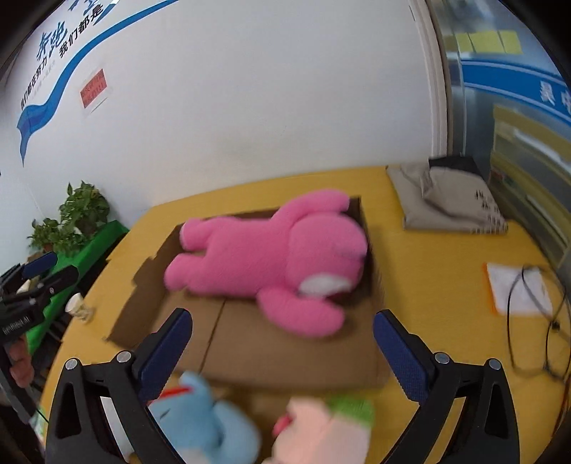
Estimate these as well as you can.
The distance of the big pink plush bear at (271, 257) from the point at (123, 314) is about 30 centimeters.
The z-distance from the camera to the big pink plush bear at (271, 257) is 32 centimeters.
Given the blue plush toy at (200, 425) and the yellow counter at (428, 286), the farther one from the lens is the yellow counter.
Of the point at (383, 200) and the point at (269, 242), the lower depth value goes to the point at (269, 242).
